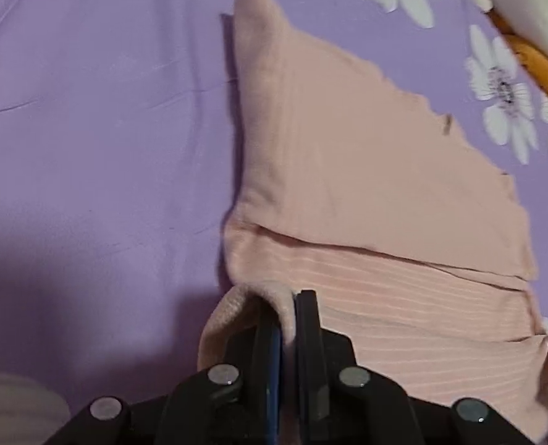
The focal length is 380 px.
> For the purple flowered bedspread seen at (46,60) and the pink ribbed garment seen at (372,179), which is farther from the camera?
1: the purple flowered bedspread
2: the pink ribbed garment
2
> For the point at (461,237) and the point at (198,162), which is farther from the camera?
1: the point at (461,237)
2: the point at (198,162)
1
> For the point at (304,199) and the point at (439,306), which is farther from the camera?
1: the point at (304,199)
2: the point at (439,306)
2
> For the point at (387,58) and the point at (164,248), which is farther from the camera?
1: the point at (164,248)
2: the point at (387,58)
2
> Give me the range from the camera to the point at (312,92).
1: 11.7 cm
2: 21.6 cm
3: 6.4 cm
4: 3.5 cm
2
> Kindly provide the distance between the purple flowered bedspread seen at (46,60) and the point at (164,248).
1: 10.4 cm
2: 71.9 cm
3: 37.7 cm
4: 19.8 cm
1
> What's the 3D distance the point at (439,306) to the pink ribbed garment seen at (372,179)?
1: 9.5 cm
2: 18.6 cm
1
